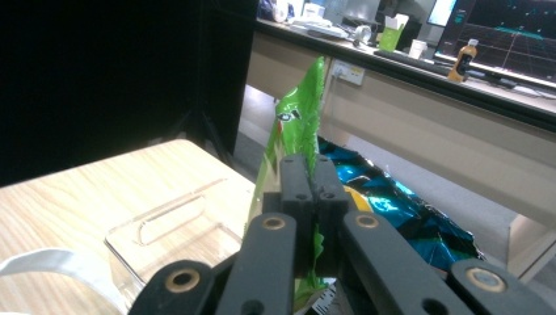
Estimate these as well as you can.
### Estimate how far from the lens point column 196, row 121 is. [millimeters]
1478 mm

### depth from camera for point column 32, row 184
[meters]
0.386 m

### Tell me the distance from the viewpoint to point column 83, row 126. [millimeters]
1130 mm

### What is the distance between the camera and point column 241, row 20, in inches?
45.9 in

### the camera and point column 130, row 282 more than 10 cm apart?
yep

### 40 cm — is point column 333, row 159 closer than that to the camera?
yep

